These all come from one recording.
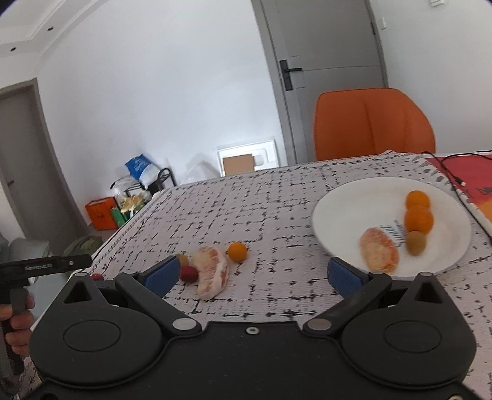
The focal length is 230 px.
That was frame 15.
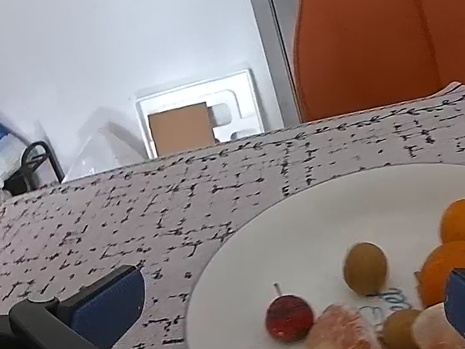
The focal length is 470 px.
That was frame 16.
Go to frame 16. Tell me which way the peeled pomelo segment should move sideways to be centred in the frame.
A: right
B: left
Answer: B
